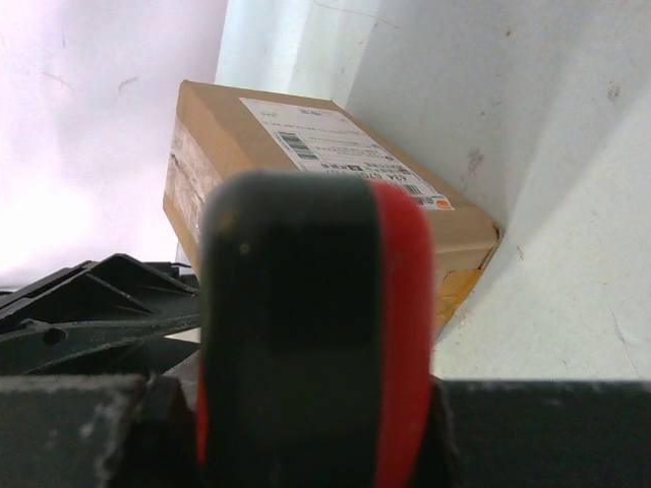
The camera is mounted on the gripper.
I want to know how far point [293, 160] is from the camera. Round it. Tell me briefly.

That's 0.21 m.

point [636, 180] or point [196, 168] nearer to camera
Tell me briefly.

Closer: point [636, 180]

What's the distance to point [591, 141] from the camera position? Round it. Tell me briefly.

About 0.19 m from the camera.

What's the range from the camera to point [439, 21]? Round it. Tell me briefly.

The depth is 0.26 m.

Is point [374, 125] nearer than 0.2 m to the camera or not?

no

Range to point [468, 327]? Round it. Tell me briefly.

0.25 m.

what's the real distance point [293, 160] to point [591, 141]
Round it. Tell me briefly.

Roughly 0.13 m in a straight line.

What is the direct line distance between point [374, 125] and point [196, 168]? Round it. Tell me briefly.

It's about 0.14 m.

